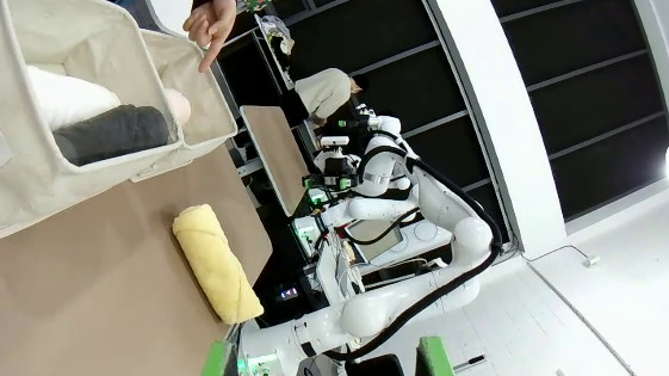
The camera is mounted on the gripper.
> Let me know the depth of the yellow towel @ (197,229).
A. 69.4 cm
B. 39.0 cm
A.
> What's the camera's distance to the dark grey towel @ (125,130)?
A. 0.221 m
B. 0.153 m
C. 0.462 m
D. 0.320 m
C.
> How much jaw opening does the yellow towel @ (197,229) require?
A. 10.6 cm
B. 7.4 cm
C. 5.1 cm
B.
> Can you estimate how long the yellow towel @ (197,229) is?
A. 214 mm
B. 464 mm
A.
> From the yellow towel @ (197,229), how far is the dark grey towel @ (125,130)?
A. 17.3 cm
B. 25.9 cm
B.
